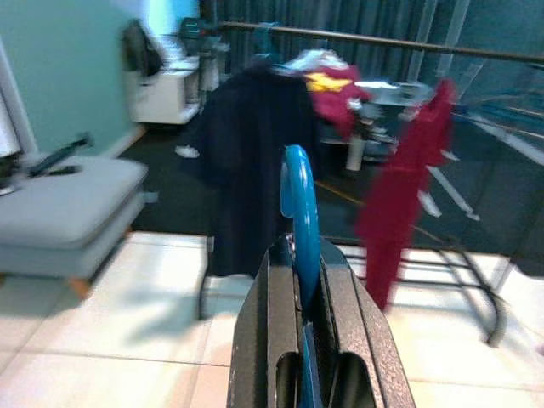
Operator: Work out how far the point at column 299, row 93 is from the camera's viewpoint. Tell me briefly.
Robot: About 0.904 metres from the camera.
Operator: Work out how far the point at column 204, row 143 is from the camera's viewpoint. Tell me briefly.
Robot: About 0.828 metres from the camera.
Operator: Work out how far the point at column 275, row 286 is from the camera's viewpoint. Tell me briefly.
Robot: About 0.074 metres from the camera.
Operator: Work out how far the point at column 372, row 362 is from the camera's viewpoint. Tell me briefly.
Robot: About 0.064 metres from the camera.
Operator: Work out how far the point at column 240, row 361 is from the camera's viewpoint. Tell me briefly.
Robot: About 0.065 metres from the camera.
